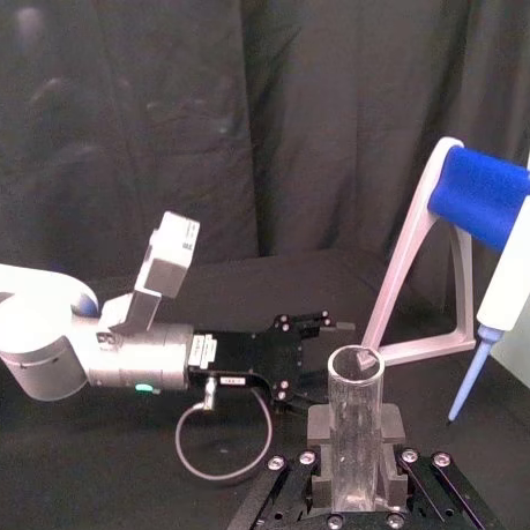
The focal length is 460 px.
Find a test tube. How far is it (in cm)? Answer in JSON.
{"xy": [355, 366], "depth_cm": 14.0}
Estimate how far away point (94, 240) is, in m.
0.737
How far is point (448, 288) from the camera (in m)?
0.950
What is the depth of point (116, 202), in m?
0.715
